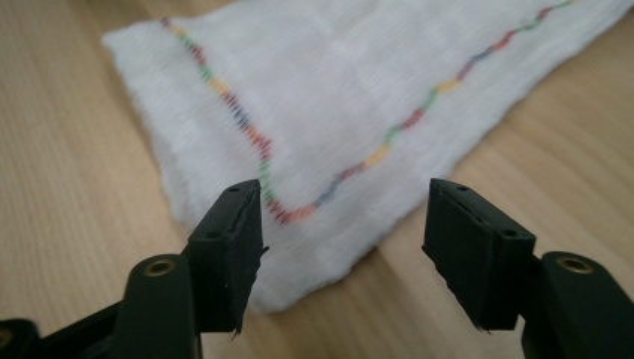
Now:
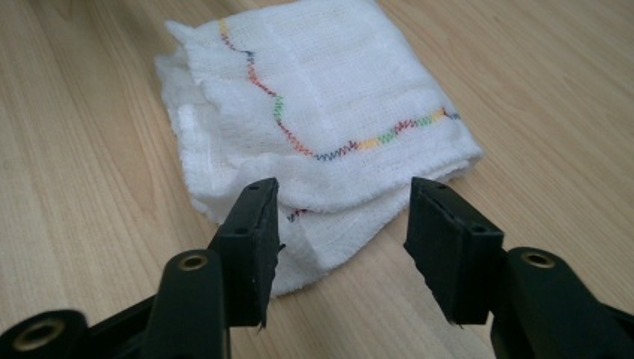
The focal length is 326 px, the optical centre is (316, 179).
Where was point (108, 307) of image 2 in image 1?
hidden
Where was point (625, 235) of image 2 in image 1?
out of view
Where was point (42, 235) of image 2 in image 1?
[148, 164]
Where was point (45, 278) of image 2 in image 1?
[158, 203]
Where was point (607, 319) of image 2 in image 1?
on the gripper
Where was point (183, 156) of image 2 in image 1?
moved
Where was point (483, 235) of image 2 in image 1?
on the gripper
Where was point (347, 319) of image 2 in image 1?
hidden
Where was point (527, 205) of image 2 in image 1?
out of view
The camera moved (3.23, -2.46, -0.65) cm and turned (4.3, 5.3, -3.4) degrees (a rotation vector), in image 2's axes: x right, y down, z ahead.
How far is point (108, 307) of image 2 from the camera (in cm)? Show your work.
Match in image 1: hidden, so can't triangulate
Estimated depth ≈ 12.6 cm
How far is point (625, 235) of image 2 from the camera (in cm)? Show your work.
Match in image 1: out of view, so can't triangulate
Estimated depth ≈ 18.4 cm
